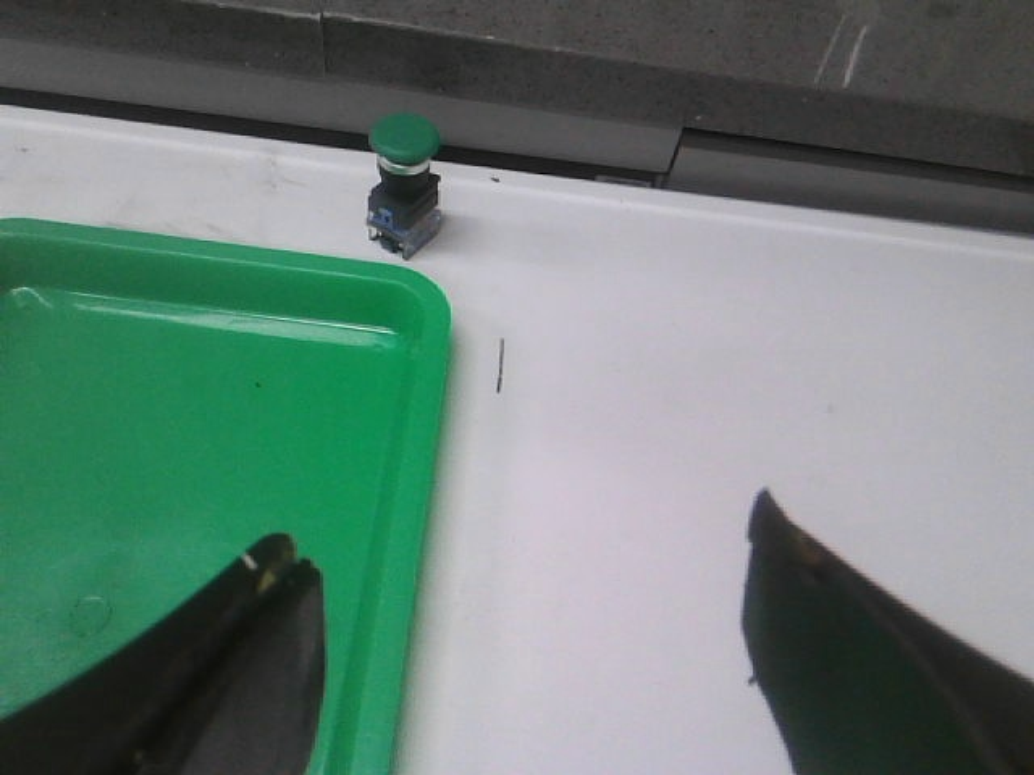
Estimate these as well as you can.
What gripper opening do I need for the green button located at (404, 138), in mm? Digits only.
37
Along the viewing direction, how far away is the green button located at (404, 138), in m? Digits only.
0.428
